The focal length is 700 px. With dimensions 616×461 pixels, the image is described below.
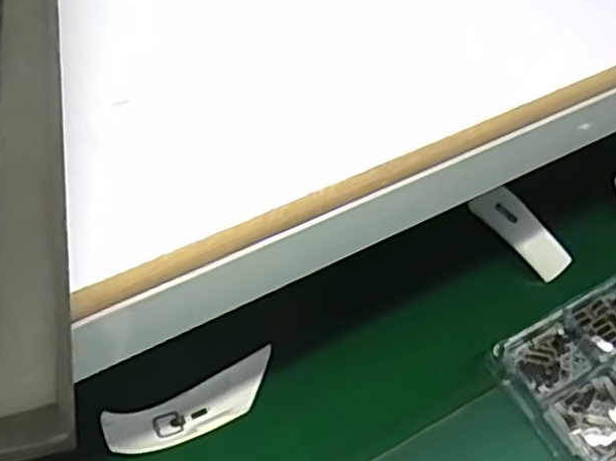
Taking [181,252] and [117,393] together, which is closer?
[181,252]

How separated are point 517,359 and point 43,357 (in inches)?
24.68

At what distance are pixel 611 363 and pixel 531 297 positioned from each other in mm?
133

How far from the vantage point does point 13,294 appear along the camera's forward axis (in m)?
0.225

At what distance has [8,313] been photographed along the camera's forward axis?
221 millimetres

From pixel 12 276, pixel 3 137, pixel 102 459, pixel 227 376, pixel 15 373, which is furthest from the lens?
pixel 227 376

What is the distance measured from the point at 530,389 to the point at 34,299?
0.613 metres

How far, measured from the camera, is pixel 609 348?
2.509 feet

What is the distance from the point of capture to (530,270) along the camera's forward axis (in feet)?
2.777

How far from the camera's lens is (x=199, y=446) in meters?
0.683

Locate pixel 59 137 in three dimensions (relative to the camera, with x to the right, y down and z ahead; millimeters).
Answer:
(-109, -41, 307)

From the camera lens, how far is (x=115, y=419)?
67.2 cm

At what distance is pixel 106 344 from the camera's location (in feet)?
1.527

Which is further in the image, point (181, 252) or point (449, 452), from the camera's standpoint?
point (449, 452)

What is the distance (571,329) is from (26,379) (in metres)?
0.684

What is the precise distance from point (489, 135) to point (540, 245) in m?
0.539

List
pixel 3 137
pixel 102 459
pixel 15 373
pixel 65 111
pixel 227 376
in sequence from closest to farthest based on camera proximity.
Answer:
pixel 15 373
pixel 3 137
pixel 65 111
pixel 102 459
pixel 227 376

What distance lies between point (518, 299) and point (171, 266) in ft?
2.173

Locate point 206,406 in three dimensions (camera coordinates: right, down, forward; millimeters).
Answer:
(-104, 181, 720)

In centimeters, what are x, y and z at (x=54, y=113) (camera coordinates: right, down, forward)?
(-11.3, -5.2, 31.3)

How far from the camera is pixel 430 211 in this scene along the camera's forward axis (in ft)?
1.271

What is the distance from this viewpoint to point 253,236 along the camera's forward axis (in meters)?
0.293

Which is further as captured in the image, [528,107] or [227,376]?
[227,376]
